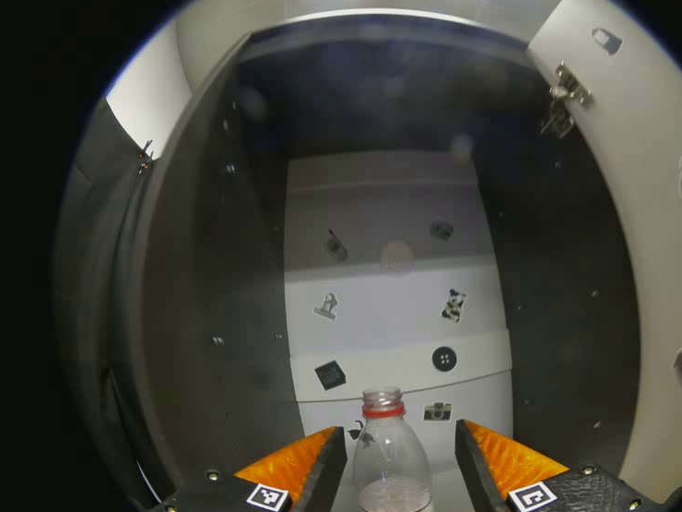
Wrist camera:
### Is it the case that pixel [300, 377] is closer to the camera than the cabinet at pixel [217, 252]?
no

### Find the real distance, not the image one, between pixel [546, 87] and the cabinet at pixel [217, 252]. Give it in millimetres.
around 385mm

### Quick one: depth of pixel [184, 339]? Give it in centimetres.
around 16.1cm

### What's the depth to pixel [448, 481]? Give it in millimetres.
around 281mm

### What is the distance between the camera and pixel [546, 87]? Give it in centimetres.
around 21.8cm

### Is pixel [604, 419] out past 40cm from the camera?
no

